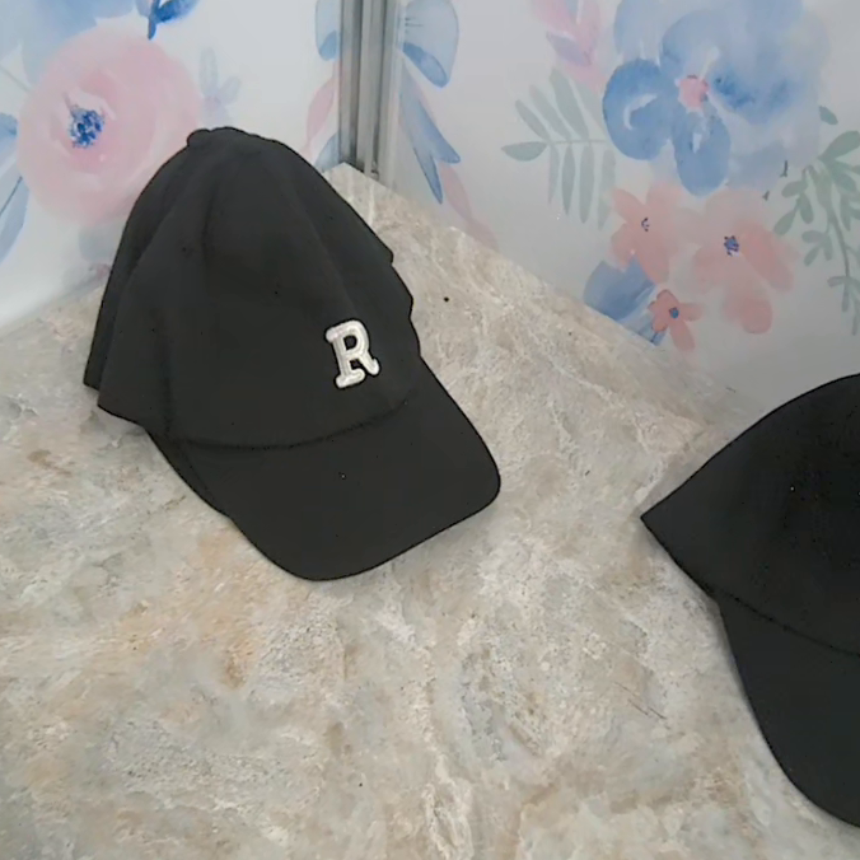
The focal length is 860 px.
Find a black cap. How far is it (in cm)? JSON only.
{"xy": [258, 355], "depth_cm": 47.9}
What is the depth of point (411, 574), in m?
0.471
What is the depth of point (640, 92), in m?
0.597
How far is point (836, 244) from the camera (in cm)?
56.4
